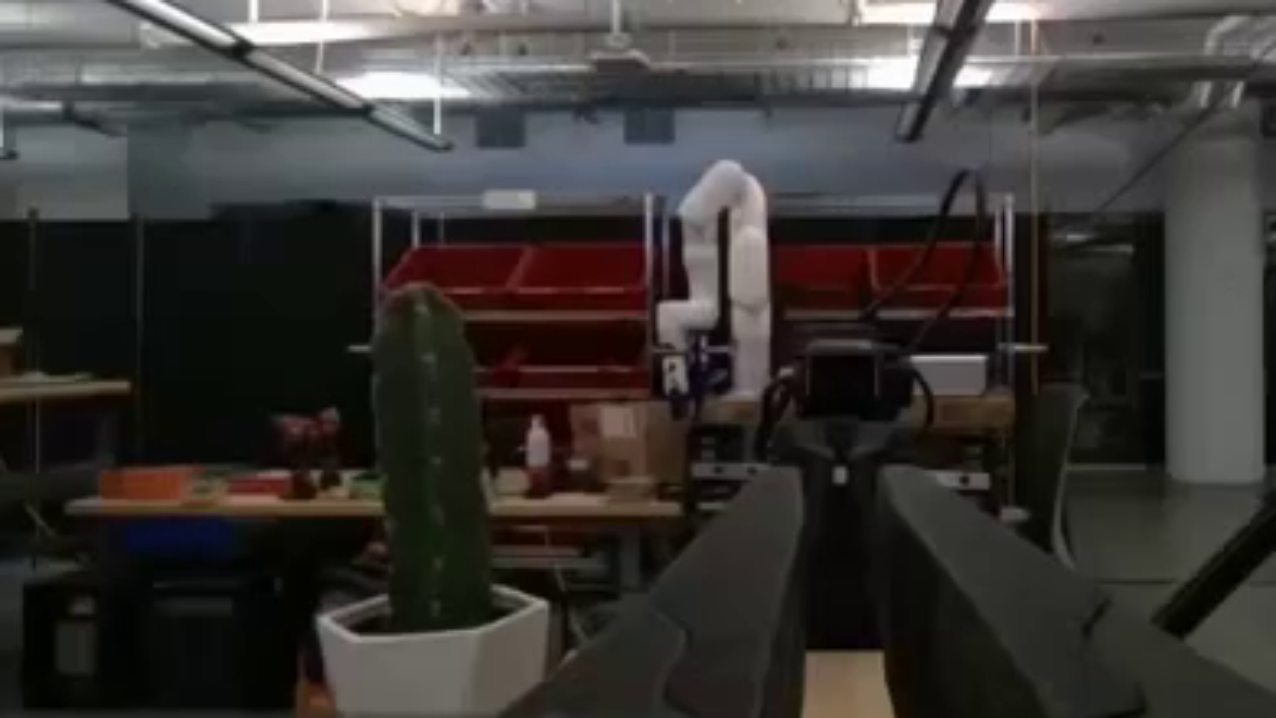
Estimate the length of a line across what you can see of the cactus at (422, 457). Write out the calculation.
Actual size ≈ 6.5 cm
Edges: (378, 461), (482, 453)
Size in the image = √((482 - 378)² + (461 - 453)²) = 104 px
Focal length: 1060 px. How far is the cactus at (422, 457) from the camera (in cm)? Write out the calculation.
Distance = focal length · actual size / size in the image = 1060 · 6.5 / 104 = 66.2 cm
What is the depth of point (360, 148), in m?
5.127
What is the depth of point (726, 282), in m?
2.726
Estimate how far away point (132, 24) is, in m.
4.621
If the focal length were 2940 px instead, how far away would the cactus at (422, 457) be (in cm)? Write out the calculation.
Distance = focal length · actual size / size in the image = 2940 · 6.5 / 104 = 183.8 cm
